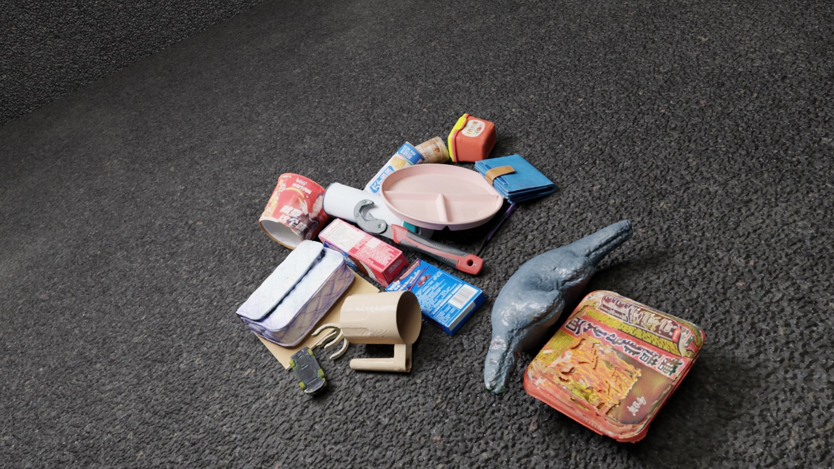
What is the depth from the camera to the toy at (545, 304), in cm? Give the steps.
Edges: (628, 220), (487, 390)
Actual span across the line of sight: about 31.3 cm
Span in the image = sqrt((628 - 487)^2 + (390 - 220)^2) = 221 px
Focal length: about 600 px
Depth = focal length * actual span / span in the image = 600 * 31.3 / 221 = 85.0 cm
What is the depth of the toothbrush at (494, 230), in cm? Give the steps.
Edges: (514, 203), (476, 255)
Actual span across the line of sight: about 11.5 cm
Span in the image = sqrt((514 - 476)^2 + (255 - 203)^2) = 64 px
Depth = focal length * actual span / span in the image = 600 * 11.5 / 64 = 107.8 cm
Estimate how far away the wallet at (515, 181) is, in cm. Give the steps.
Edges: (474, 164), (555, 190)
Actual span across the line of sight: about 15.9 cm
Span in the image = sqrt((555 - 474)^2 + (190 - 164)^2) = 85 px
Depth = focal length * actual span / span in the image = 600 * 15.9 / 85 = 112.2 cm
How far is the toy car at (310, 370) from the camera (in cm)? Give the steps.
Edges: (296, 352), (318, 392)
Actual span across the line of sight: about 7.3 cm
Span in the image = sqrt((318 - 296)^2 + (392 - 352)^2) = 46 px
Depth = focal length * actual span / span in the image = 600 * 7.3 / 46 = 95.2 cm
